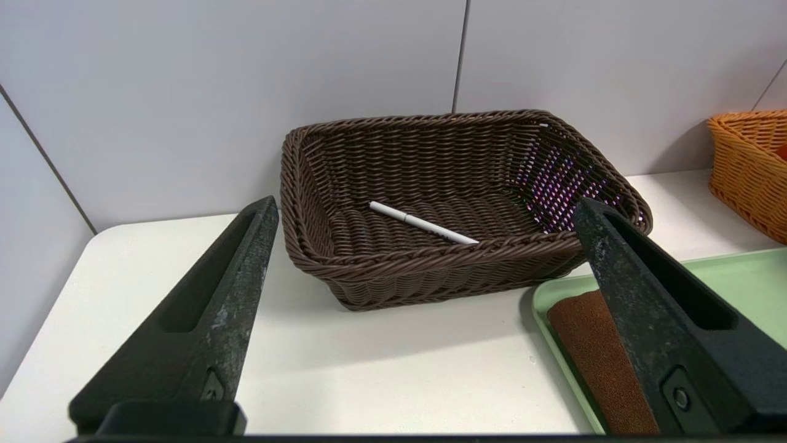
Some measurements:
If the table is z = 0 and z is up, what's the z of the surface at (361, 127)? Around 4.2in.
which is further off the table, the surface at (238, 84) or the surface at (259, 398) The surface at (238, 84).
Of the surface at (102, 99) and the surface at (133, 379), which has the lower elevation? The surface at (102, 99).
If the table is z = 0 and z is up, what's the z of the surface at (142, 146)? Around 3.8in.
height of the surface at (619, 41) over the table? Around 7.1in.
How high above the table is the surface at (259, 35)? Around 7.8in.
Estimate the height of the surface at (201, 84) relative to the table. Around 6.2in.
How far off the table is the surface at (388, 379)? Around 0.0in.
